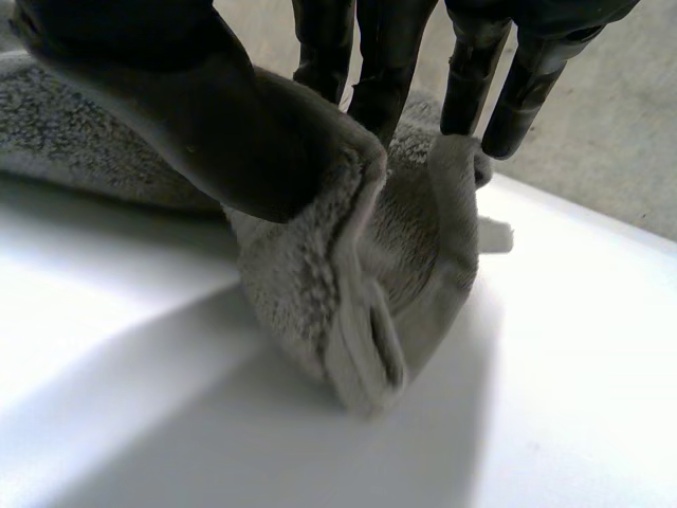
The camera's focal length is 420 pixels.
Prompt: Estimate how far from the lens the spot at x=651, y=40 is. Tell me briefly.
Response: The z-distance from the camera to the spot at x=651, y=40 is 530 mm.

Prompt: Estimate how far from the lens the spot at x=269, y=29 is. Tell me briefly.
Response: The z-distance from the camera to the spot at x=269, y=29 is 779 mm.

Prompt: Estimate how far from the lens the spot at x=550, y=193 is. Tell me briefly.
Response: The z-distance from the camera to the spot at x=550, y=193 is 623 mm.

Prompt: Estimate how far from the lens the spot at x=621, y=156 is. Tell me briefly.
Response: The z-distance from the camera to the spot at x=621, y=156 is 573 mm.

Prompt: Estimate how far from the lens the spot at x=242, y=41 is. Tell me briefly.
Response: The z-distance from the camera to the spot at x=242, y=41 is 811 mm.

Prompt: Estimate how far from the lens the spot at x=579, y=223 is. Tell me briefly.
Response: The z-distance from the camera to the spot at x=579, y=223 is 495 mm.

